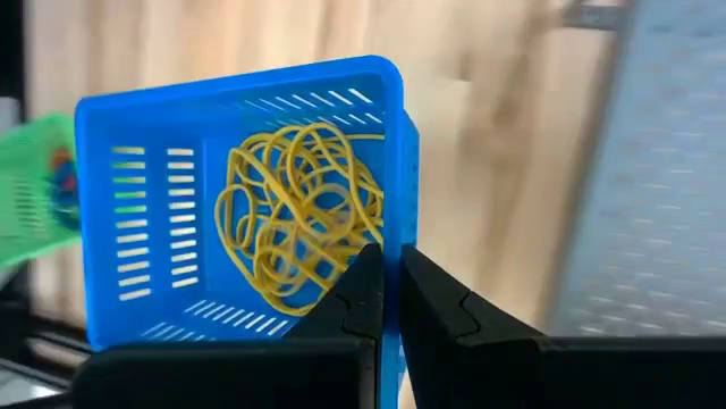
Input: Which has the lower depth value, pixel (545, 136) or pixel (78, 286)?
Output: pixel (545, 136)
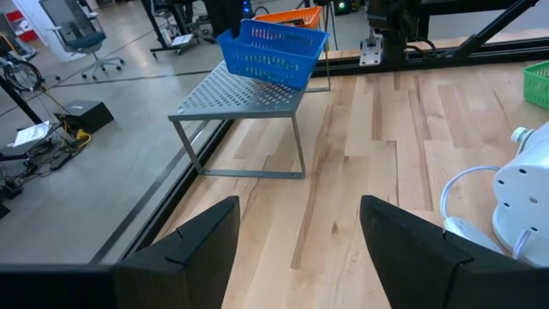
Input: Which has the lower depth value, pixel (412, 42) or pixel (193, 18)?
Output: pixel (412, 42)
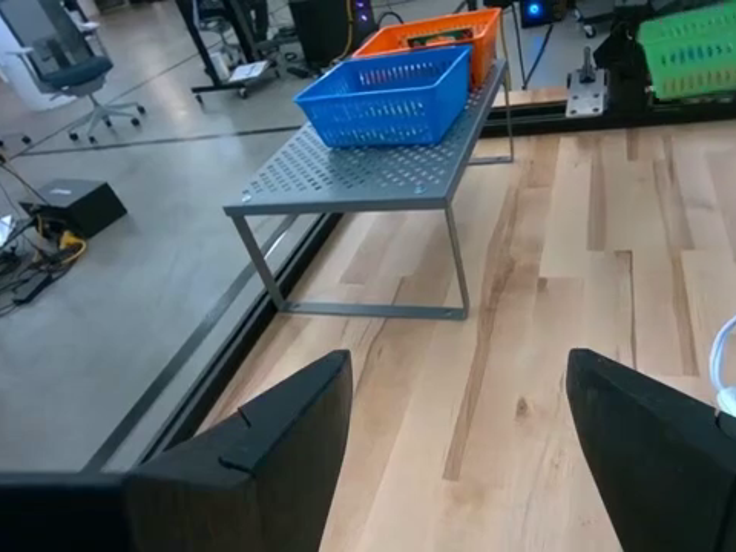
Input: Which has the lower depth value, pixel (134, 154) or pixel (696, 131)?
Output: pixel (696, 131)
